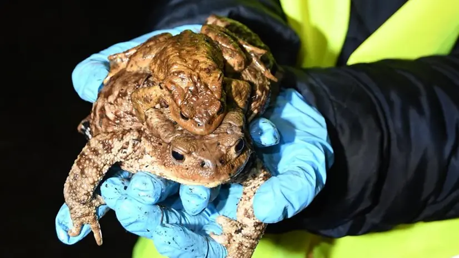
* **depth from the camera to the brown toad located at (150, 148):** 36.3 centimeters
